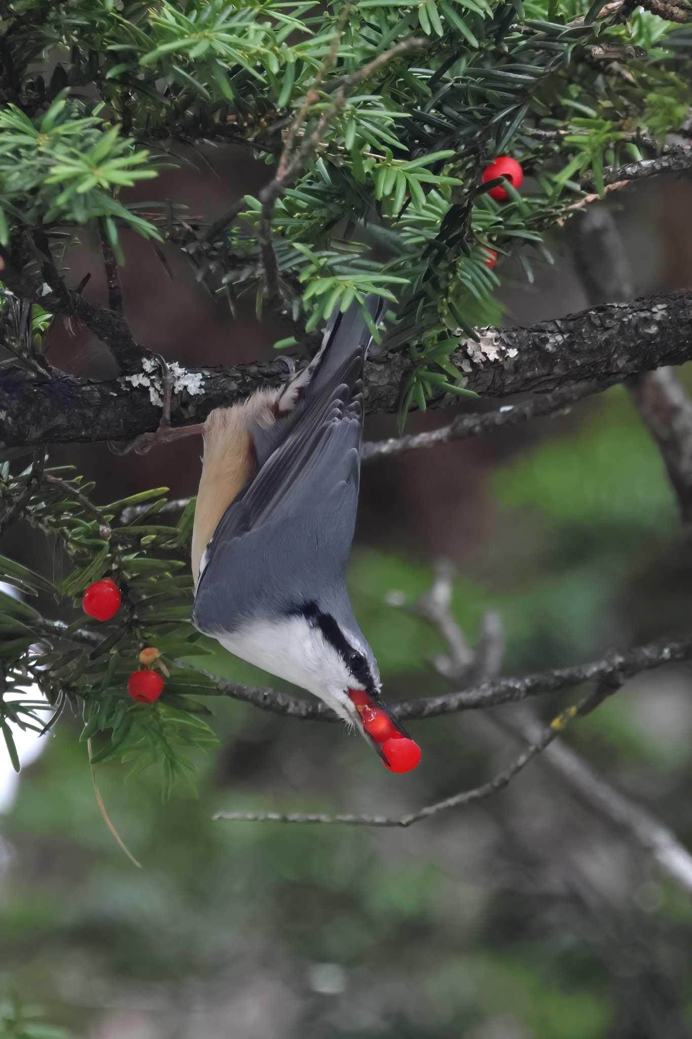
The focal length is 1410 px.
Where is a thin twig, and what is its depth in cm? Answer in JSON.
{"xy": [449, 801], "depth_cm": 36.7}
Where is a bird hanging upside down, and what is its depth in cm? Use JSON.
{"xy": [296, 534], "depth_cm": 38.3}
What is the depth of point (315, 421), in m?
0.375
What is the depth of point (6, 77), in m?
0.283
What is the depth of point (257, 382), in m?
0.340
